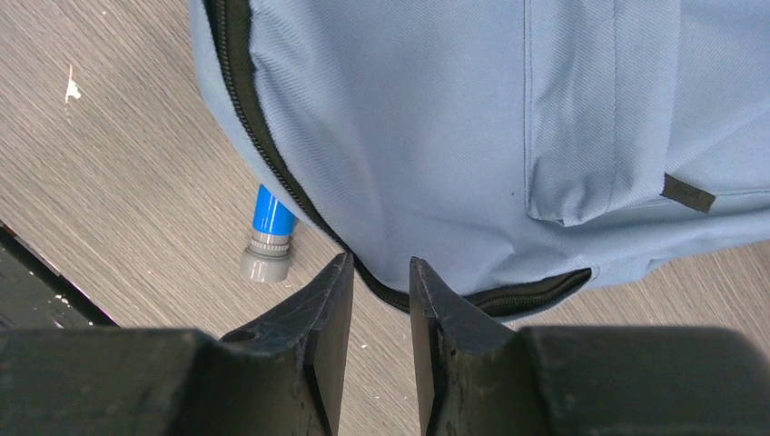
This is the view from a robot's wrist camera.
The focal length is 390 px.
1. is the gripper left of the large grey-blue soft fabric backpack seen at <517, 140>?
Yes
2. Pretend the robot grabs the blue cylinder seen at <273, 218> and brings it to the large grey-blue soft fabric backpack seen at <517, 140>. Does the gripper carry it left or right in the frame?
Right
3. Relative to the photo, should the blue cylinder seen at <273, 218> be pushed down or up so it arrives at the large grey-blue soft fabric backpack seen at <517, 140>?
Up
